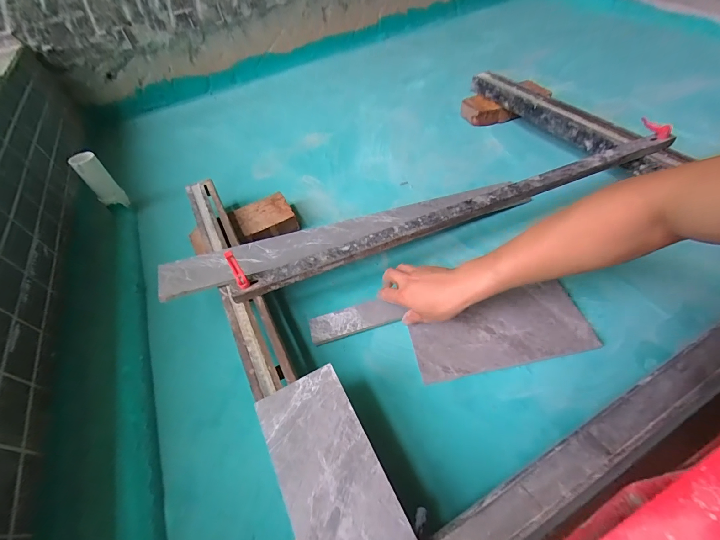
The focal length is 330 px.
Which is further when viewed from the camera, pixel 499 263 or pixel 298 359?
pixel 298 359

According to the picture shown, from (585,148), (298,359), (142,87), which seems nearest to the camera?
(298,359)

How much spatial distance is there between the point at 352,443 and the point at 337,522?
0.072 meters

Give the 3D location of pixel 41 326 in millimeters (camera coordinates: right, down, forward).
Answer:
(-535, 96, 546)

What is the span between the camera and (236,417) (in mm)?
500

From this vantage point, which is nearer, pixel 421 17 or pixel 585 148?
pixel 585 148

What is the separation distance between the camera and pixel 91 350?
57.2 cm

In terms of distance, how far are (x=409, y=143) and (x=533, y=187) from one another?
1.415 feet

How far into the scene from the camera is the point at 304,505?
33.9 cm

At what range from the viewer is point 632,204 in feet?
1.106

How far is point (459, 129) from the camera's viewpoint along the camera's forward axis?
94.2 cm

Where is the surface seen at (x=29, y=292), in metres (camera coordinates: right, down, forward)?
(-0.564, 0.038, 0.554)

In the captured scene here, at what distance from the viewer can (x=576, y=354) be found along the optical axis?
50.7 cm

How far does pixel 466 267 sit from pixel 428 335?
15.3 centimetres

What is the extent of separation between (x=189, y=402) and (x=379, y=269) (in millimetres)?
397

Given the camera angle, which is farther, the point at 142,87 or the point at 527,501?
the point at 142,87

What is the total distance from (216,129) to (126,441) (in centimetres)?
89.2

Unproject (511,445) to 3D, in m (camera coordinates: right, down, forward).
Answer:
(0.211, 0.244, 0.451)

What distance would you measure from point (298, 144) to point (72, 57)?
28.21 inches

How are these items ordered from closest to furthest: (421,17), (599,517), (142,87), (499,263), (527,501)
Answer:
(599,517) < (527,501) < (499,263) < (142,87) < (421,17)

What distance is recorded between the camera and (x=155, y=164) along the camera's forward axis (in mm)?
957

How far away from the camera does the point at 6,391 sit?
0.447m

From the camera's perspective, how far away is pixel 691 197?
11.96 inches
